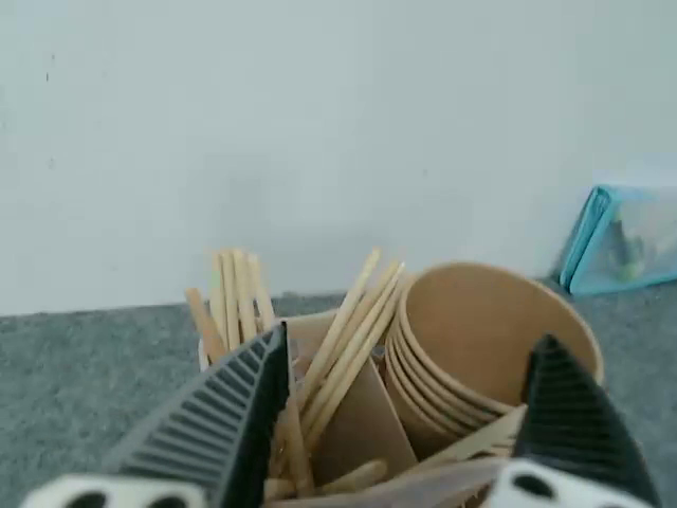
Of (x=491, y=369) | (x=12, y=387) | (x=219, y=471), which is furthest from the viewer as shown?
(x=12, y=387)

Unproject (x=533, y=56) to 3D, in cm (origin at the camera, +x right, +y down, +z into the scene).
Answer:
(14.1, -14.3, 34.5)

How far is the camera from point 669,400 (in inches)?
15.24

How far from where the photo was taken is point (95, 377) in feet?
1.048

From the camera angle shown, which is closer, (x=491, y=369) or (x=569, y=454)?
(x=569, y=454)

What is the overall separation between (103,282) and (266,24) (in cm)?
23.2

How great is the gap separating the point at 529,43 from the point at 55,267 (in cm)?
37.9

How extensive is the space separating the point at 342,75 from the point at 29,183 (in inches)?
8.42

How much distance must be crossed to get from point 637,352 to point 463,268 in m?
0.307

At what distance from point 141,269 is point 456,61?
0.924 ft

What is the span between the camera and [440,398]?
0.562ft

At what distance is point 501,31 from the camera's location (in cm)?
32.4

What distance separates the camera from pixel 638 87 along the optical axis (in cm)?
38.8

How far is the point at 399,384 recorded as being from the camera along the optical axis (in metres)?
0.185

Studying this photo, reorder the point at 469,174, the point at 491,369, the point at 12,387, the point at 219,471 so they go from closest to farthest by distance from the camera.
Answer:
the point at 219,471, the point at 491,369, the point at 12,387, the point at 469,174

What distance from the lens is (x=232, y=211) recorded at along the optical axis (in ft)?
1.202

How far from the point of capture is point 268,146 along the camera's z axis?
0.337m

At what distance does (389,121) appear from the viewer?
13.70 inches

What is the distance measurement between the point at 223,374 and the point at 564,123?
385 mm

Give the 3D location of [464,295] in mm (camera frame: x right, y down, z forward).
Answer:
(58, 18, 216)

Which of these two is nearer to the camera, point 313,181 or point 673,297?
point 313,181

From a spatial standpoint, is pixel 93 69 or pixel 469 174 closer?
pixel 93 69

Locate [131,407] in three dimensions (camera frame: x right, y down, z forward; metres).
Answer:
(-0.132, 0.098, 0.308)
